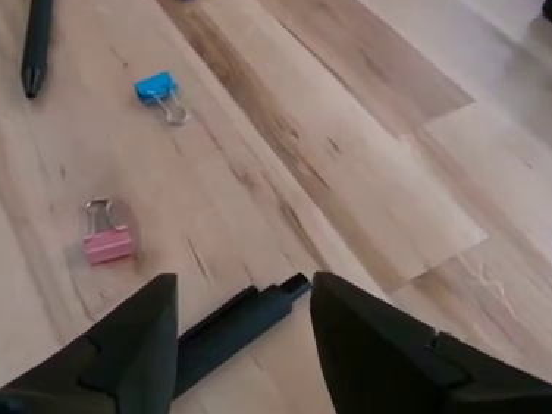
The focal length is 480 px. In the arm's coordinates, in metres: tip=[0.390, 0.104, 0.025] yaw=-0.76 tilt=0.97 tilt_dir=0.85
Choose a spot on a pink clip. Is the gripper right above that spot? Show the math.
Pink clip: at (106, 244)
Where the gripper would land: (251, 337)
Offset right in the image ≈ -0.045 m
Offset up in the image ≈ 0.032 m
Image right, in the arm's axes = (cos(yaw), sin(yaw)) = (cos(-0.76), sin(-0.76)) = (0.725, -0.689)
Image up, in the arm's axes = (-sin(yaw), cos(yaw)) = (0.689, 0.725)
Move = offset right · image right + offset up · image up = -0.045 · (0.725, -0.689) + 0.032 · (0.689, 0.725) = (-0.011, 0.054) m
Target = tip + move = (0.390, 0.104) + (-0.011, 0.054) = (0.379, 0.158) m
Distance to move = √((-0.011)² + 0.054²) = 0.055 m
Lined up (within 0.02 m)? 0.055 ≥ 0.02, so no
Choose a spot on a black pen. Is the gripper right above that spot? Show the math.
Black pen: at (235, 326)
Where the gripper would land: (251, 337)
Offset right in the image ≈ -0.004 m
Offset up in the image ≈ 0.003 m
Image right, in the arm's axes = (cos(yaw), sin(yaw)) = (cos(-0.76), sin(-0.76)) = (0.725, -0.689)
Image up, in the arm's axes = (-sin(yaw), cos(yaw)) = (0.689, 0.725)
Move = offset right · image right + offset up · image up = -0.004 · (0.725, -0.689) + 0.003 · (0.689, 0.725) = (-0.001, 0.005) m
Target = tip + move = (0.390, 0.104) + (-0.001, 0.005) = (0.389, 0.109) m
Distance to move = √((-0.001)² + 0.005²) = 0.005 m
Lined up (within 0.02 m)? 0.005 < 0.02, so yes
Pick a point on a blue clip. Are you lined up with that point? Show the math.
Blue clip: at (157, 87)
Where the gripper would land: (251, 337)
Offset right in the image ≈ -0.033 m
Offset up in the image ≈ 0.103 m
Image right, in the arm's axes = (cos(yaw), sin(yaw)) = (cos(-0.76), sin(-0.76)) = (0.725, -0.689)
Image up, in the arm's axes = (-sin(yaw), cos(yaw)) = (0.689, 0.725)
Move = offset right · image right + offset up · image up = -0.033 · (0.725, -0.689) + 0.103 · (0.689, 0.725) = (0.047, 0.097) m
Target = tip + move = (0.390, 0.104) + (0.047, 0.097) = (0.437, 0.201) m
Distance to move = √(0.047² + 0.097²) = 0.108 m
Lined up (within 0.02 m)? 0.108 ≥ 0.02, so no
